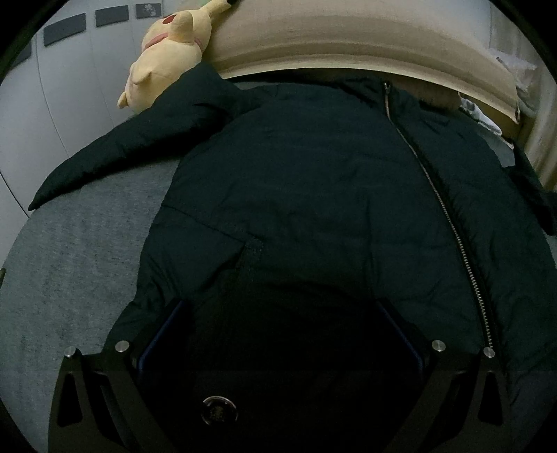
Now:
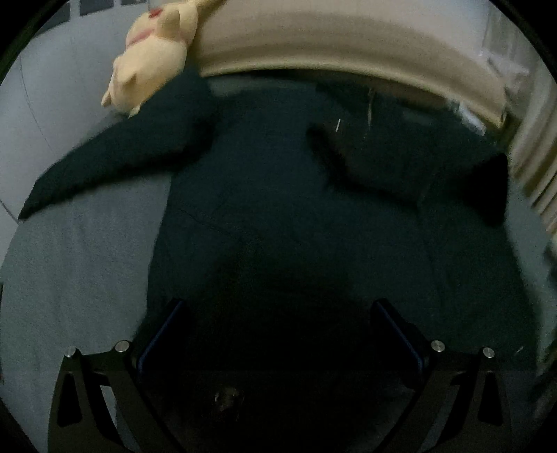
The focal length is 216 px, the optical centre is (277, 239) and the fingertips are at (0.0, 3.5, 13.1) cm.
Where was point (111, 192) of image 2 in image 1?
[117, 184]
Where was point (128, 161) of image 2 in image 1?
[137, 146]
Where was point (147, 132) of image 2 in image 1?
[156, 120]
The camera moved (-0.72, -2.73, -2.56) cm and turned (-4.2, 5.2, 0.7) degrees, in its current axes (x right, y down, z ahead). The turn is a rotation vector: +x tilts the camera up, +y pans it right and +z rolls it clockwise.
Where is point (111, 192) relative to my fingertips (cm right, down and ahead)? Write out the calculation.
In image 1: (117, 184)
Lens distortion: too large to triangulate
Depth by eye ≈ 20.0 cm
Right of the camera ≈ -20.1 cm
Down from the camera ≈ -5.7 cm
Offset = (right, down, depth) − fingertips = (-20.1, -5.7, 20.0) − (0.0, 3.5, 13.1) = (-20.1, -9.2, 6.9) cm
Would closing now pinch that exact spot? no
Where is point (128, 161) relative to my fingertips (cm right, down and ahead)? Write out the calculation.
In image 1: (137, 146)
Lens distortion: too large to triangulate
Depth by eye ≈ 19.9 cm
Right of the camera ≈ -17.8 cm
Down from the camera ≈ -9.3 cm
Offset = (right, down, depth) − fingertips = (-17.8, -9.3, 19.9) − (0.0, 3.5, 13.1) = (-17.8, -12.8, 6.8) cm
Would closing now pinch that exact spot? no
